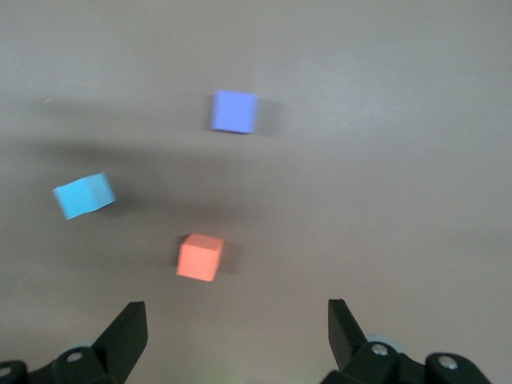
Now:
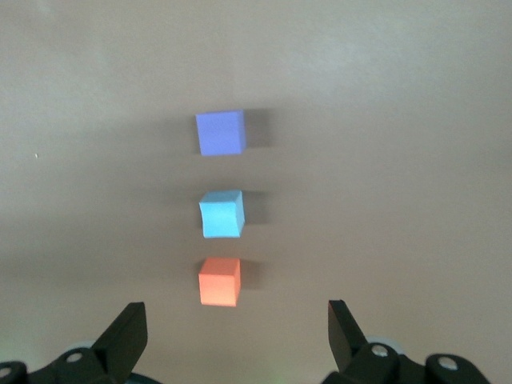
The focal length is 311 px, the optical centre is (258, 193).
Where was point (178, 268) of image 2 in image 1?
[160, 239]
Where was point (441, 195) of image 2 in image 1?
[414, 210]
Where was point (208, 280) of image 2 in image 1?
[189, 251]
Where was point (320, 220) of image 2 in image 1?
[305, 214]
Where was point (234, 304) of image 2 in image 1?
[210, 279]
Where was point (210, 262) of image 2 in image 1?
[194, 236]
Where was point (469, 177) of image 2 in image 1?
[439, 198]
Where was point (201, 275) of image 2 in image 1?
[183, 245]
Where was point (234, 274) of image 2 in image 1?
[216, 249]
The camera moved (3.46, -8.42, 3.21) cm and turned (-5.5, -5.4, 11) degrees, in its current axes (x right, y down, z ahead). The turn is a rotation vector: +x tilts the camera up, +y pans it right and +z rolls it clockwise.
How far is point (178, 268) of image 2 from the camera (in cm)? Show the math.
Match in image 1: (160, 239)
Lens distortion: small
With the camera's turn undone = (160, 239) rotated by (5.5, 5.4, -11) degrees = (199, 223)
Disparity in y = 223 - 268 = -45 px
Pixels from centre = 223 - 193 = 30 px
Depth = (focal length × move down - pixels from centre × move ahead) / disparity = (311 × (-8.42) - 30 × 3.21) / (-45) = (-2618.62 - 96.3) / (-45) = -2714.92 / (-45) = 60.3 cm
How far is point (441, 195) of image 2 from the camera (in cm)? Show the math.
Match in image 1: (414, 210)
Lens distortion: small
With the camera's turn undone = (414, 210) rotated by (5.5, 5.4, -11) degrees = (451, 146)
Disparity in y = 146 - 195 = -49 px
Pixels from centre = 146 - 193 = -47 px
Depth = (focal length × move down - pixels from centre × move ahead) / disparity = (311 × (-8.42) - (-47) × 3.21) / (-49) = (-2618.62 - (-150.87)) / (-49) = -2467.75 / (-49) = 50.4 cm
